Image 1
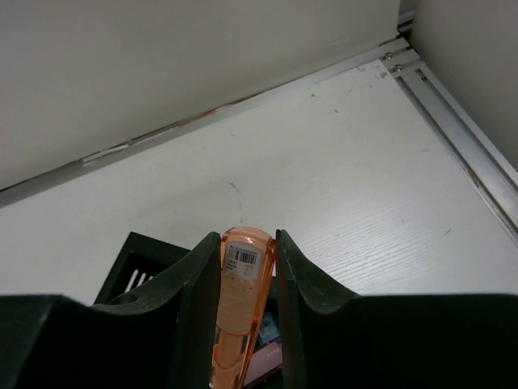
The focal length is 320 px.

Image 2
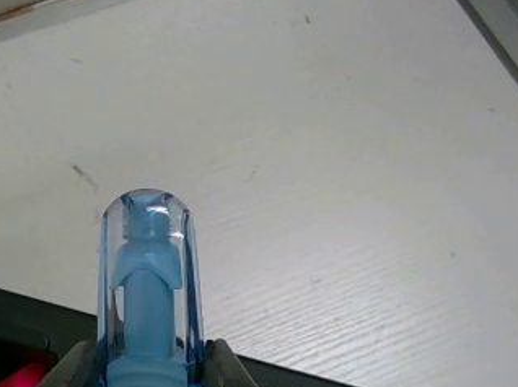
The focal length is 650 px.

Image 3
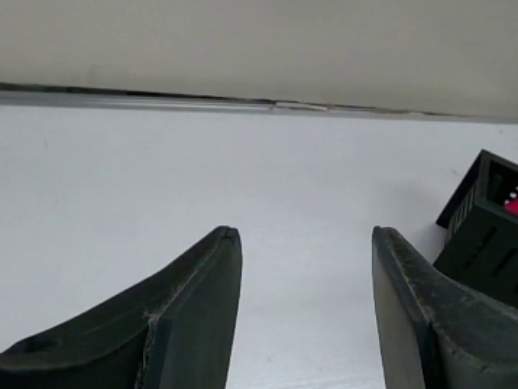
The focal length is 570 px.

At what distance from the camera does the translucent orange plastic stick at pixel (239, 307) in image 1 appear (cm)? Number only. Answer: 14.4
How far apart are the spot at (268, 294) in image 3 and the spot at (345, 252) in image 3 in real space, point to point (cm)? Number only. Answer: 11.3
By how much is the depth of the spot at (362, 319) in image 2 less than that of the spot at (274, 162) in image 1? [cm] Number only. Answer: 9.7
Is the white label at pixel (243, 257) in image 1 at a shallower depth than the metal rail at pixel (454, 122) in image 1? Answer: yes
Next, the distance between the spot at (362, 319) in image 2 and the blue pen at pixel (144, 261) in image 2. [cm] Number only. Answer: 21.6
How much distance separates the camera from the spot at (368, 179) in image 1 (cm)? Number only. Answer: 38.8
